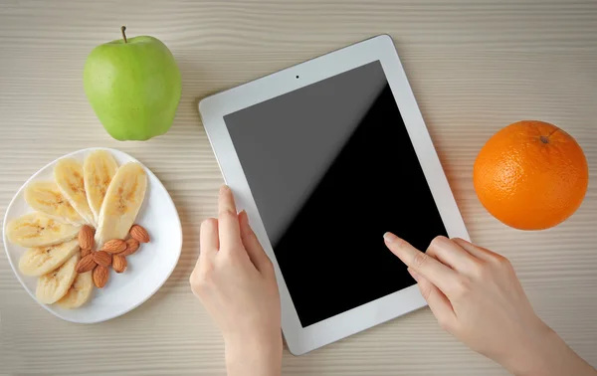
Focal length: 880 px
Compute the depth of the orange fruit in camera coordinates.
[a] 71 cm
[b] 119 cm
a
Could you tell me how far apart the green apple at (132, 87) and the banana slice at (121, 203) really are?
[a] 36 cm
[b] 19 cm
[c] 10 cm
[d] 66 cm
c
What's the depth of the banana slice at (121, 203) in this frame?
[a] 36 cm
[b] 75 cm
b
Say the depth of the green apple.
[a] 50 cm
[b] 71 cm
b
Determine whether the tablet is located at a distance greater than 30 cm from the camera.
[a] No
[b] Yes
b
